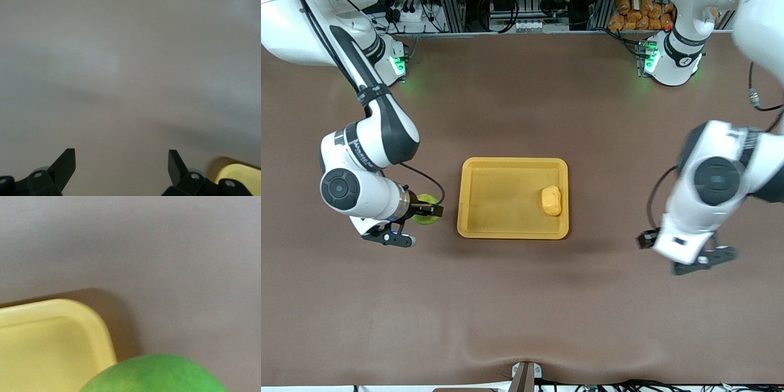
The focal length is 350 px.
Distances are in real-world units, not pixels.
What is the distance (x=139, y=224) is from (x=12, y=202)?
10.5cm

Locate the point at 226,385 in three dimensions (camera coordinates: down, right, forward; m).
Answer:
(0.085, 0.089, 0.308)

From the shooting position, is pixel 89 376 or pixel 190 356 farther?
pixel 89 376

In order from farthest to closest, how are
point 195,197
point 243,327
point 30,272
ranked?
point 30,272, point 243,327, point 195,197

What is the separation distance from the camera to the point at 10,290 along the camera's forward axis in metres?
0.32

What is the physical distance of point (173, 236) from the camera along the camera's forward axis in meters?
0.28

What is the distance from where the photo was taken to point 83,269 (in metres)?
0.30

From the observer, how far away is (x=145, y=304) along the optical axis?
30.1 cm

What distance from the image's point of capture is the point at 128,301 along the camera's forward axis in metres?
0.30

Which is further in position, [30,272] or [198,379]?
[30,272]

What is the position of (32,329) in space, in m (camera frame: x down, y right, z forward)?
(0.032, -0.088, 0.325)

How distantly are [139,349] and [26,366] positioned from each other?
111 mm

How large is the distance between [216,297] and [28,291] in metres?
0.17

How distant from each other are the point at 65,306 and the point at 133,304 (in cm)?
5.8

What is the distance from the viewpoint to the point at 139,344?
12.35 inches

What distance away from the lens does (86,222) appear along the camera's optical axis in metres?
0.29

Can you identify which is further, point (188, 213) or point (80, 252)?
point (80, 252)

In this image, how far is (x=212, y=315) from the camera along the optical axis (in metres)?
0.29

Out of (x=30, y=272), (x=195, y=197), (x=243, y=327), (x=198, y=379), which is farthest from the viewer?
(x=30, y=272)

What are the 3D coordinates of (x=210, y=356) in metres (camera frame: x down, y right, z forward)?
(0.057, 0.073, 0.304)

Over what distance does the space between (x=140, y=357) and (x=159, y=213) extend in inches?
6.12

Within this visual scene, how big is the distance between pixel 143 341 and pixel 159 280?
59 mm

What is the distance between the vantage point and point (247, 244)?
0.27 m
